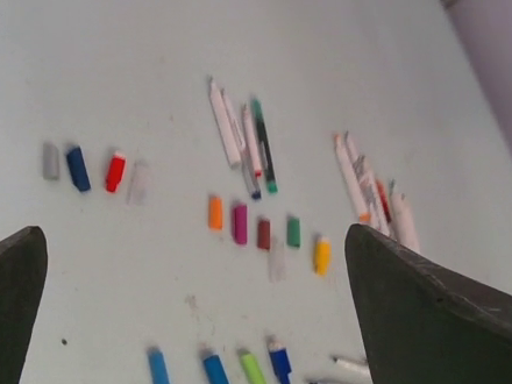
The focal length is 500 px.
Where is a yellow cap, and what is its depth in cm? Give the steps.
Position in the image: (322, 249)
Opposite edges: (322, 237), (322, 276)
Apparent size = 276 - 237 = 39 px
True size: about 4.0 cm
Depth = focal length * true size / apparent size = 500 * 4.0 / 39 = 51.3 cm
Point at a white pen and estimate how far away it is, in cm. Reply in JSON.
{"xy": [233, 154], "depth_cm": 53.5}
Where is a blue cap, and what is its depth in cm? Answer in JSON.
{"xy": [213, 363], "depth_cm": 43.1}
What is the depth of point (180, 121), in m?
0.53
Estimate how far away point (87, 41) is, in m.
0.52
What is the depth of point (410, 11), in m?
0.82
